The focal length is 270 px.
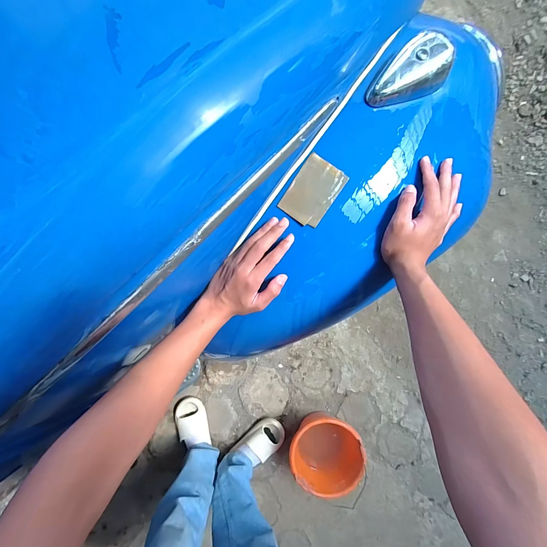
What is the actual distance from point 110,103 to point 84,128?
0.098 feet

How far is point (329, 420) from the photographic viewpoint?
2.944 feet

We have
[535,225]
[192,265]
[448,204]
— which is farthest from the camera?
[535,225]

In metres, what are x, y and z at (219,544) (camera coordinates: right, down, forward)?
(-0.142, 0.714, 0.711)

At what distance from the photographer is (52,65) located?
210 mm

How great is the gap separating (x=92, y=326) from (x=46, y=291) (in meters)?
0.071

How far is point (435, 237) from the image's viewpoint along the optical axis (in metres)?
0.380

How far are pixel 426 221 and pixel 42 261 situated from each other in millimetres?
427

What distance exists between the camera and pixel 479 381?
0.225 m

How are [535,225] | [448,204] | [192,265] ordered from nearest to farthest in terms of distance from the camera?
[192,265] → [448,204] → [535,225]

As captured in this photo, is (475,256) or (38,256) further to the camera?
(475,256)

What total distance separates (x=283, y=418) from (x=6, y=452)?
87.6cm

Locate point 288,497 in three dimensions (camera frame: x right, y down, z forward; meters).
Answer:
(0.055, 0.839, 1.008)

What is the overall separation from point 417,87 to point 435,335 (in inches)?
13.17

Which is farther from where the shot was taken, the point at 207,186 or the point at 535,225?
the point at 535,225

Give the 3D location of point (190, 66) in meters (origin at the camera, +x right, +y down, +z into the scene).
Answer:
(-0.075, -0.185, 0.241)

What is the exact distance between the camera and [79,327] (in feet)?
0.905

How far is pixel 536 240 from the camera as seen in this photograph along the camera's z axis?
109.2cm

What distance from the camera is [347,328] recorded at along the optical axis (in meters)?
1.070

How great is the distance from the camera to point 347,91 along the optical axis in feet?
1.222

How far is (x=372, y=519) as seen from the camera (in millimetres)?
986

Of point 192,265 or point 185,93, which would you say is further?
point 192,265

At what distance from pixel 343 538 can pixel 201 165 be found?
136.2 cm
